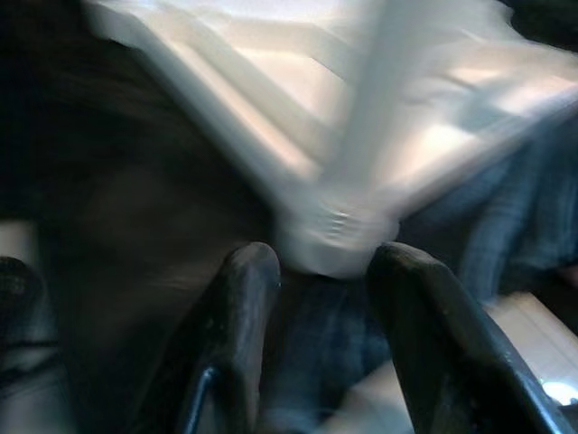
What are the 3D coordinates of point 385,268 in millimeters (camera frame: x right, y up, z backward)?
(22, -12, -88)

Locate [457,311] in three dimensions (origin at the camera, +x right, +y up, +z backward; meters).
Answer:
(0.029, -0.016, -0.064)

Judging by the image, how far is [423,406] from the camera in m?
0.070

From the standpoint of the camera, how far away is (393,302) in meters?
0.085

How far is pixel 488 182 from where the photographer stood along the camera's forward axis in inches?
10.83

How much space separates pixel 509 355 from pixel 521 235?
0.768 feet

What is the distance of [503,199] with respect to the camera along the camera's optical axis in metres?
0.270

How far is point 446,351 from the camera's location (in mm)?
63

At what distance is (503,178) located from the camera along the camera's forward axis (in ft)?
0.921

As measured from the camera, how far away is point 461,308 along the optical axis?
0.212ft

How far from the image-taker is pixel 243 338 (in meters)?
0.063

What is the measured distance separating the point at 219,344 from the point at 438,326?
38mm

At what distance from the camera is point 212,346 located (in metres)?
0.061

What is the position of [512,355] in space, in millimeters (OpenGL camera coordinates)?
(34, -22, -58)
